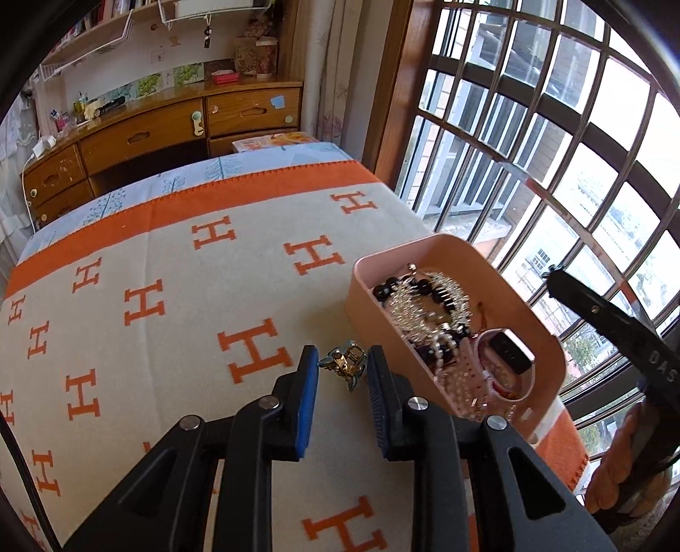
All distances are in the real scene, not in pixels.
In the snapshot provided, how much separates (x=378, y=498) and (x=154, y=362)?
7.50 inches

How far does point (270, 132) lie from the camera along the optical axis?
0.798 m

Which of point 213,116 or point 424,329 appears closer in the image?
point 424,329

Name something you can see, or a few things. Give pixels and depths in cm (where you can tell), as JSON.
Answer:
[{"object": "silver chain", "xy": [419, 306]}, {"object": "window", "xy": [553, 149]}, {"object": "pink watch", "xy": [510, 353], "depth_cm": 17.7}, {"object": "wooden desk", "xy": [149, 136], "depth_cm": 59.0}, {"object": "blanket", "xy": [170, 272], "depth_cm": 21.7}, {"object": "pink box", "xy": [548, 353], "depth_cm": 17.0}]

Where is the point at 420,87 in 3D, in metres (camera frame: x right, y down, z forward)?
(0.240, -0.591, 0.573)

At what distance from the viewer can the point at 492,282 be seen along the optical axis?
21.3cm

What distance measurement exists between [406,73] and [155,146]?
0.832m

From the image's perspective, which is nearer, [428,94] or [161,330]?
[161,330]

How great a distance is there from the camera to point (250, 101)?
2.211ft

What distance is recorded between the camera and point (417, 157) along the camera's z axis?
770 mm

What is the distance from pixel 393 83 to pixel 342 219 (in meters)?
0.585

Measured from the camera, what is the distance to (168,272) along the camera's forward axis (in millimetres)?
217

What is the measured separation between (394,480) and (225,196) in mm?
348

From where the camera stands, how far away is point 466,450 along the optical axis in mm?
63

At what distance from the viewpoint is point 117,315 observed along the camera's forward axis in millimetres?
179

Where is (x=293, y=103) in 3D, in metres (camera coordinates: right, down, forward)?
(-0.159, -0.648, 0.741)

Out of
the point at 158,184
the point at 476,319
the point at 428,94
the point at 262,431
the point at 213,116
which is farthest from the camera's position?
the point at 213,116

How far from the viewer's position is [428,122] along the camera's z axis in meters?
0.665
